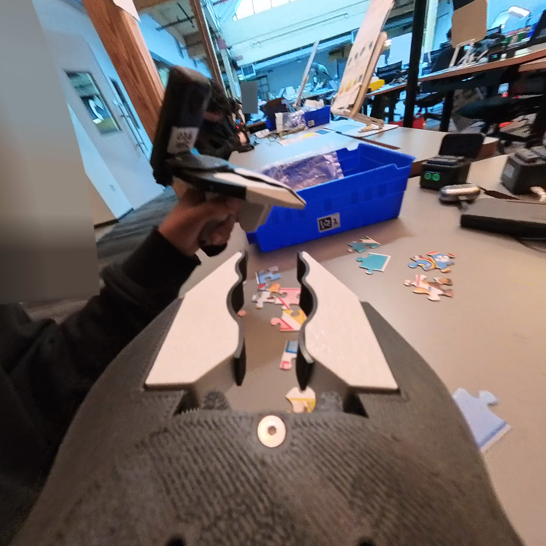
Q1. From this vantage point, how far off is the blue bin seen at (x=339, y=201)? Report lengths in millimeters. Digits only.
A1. 389

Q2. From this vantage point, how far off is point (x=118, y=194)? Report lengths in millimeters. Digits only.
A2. 3842

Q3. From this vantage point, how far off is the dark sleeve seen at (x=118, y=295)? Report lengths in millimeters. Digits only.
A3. 277

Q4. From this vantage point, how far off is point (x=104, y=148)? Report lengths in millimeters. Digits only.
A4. 3722

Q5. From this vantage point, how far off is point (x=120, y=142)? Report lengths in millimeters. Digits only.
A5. 4062

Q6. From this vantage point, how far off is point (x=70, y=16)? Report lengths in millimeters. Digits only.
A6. 3259

